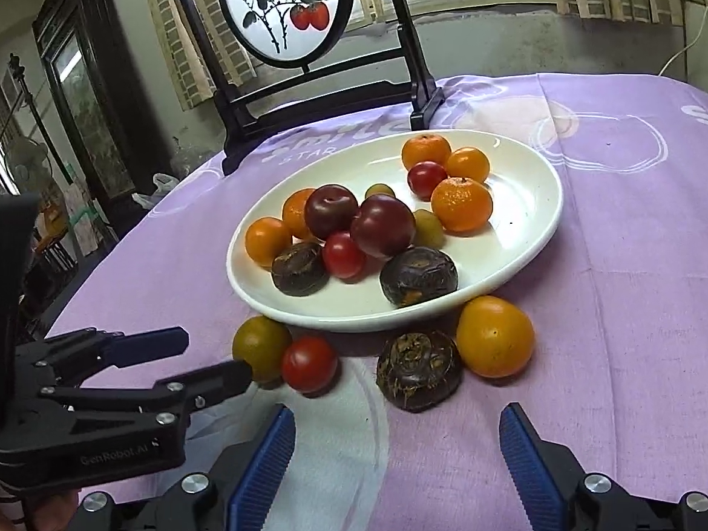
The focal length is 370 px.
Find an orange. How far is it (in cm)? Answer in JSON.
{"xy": [495, 334], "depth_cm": 16.2}
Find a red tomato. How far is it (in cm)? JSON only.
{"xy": [310, 361], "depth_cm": 18.9}
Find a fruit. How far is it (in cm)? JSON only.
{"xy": [260, 342], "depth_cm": 19.8}
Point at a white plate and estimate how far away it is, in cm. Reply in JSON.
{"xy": [525, 184], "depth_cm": 27.0}
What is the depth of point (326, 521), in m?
0.148
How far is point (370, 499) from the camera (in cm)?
15.1
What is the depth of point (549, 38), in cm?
77.2
